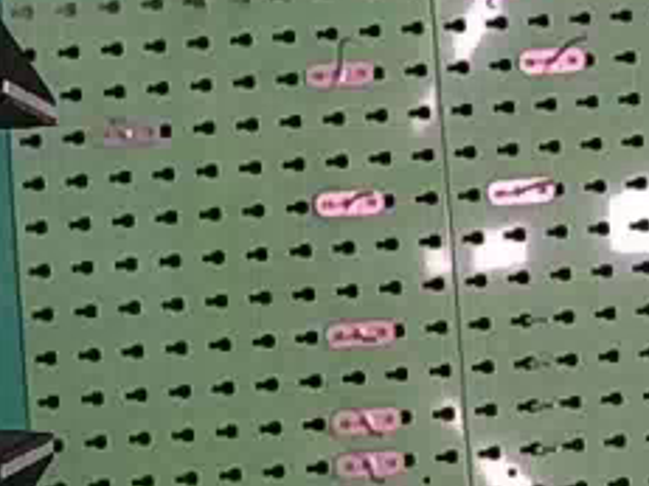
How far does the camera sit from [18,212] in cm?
78.5

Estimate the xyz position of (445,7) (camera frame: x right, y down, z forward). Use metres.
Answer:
(0.160, -0.313, 0.824)

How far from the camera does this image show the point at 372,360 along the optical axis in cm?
77.1

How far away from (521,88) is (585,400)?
1.366 feet

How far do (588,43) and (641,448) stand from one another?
53.7cm

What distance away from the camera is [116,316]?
775 mm

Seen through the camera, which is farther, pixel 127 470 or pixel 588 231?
pixel 588 231

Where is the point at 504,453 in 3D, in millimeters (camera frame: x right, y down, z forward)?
(231, 271, 767)

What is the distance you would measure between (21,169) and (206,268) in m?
0.28

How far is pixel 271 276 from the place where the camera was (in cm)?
78.3

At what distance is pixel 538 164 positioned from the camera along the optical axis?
808mm

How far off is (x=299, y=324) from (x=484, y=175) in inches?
12.24

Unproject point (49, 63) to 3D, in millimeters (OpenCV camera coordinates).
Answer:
(-361, -235, 799)

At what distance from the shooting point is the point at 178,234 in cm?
78.6

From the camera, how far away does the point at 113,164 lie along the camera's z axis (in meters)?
0.79

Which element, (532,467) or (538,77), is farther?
(538,77)

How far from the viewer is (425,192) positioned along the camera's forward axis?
0.80 metres

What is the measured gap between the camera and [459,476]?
76.4cm

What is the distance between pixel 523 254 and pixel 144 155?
51.1 centimetres

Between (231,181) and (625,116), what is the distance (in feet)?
1.73

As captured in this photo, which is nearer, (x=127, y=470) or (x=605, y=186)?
(x=127, y=470)
